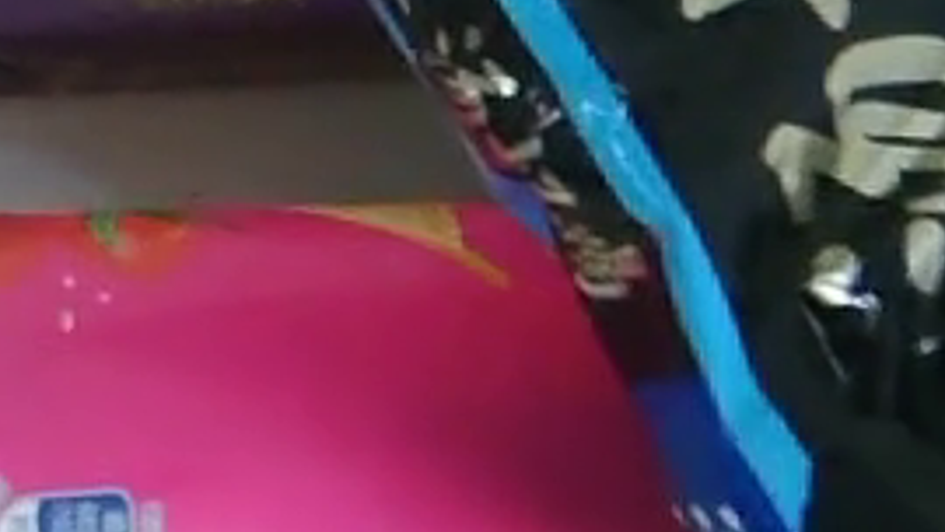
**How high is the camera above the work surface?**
25.4 cm

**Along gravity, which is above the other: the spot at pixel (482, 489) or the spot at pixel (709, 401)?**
the spot at pixel (709, 401)

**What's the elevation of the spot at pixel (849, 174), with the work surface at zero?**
12.8 cm

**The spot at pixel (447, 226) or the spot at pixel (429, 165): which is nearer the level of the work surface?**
the spot at pixel (429, 165)

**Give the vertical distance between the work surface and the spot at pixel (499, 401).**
6.4 cm

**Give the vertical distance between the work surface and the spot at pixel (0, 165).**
0.0 cm

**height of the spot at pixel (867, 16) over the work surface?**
12.9 cm

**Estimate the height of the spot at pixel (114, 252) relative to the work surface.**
5.5 cm

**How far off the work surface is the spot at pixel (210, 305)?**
6.0 cm

